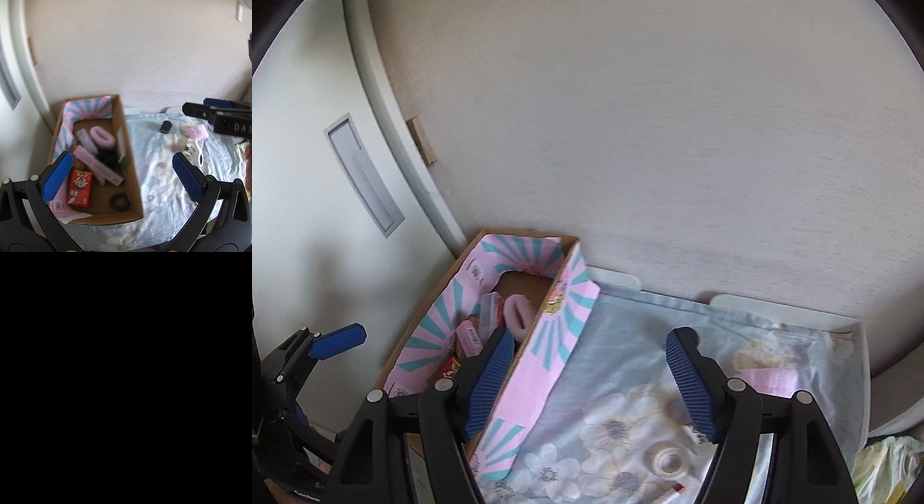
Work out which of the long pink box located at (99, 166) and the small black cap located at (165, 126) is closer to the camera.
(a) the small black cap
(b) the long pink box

(b) the long pink box

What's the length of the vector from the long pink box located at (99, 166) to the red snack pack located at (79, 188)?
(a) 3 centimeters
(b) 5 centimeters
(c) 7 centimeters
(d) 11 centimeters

(c) 7 centimeters

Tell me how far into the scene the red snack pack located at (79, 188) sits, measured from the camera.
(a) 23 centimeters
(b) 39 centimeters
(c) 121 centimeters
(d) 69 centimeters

(a) 23 centimeters

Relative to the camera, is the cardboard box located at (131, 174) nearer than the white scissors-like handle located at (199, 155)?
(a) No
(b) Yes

(b) Yes

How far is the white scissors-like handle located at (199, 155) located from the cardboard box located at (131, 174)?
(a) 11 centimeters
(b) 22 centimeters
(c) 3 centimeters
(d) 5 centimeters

(b) 22 centimeters

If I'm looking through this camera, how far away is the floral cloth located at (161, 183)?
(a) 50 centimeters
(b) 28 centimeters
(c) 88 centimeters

(b) 28 centimeters

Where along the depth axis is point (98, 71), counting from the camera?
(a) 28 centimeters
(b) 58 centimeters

(a) 28 centimeters

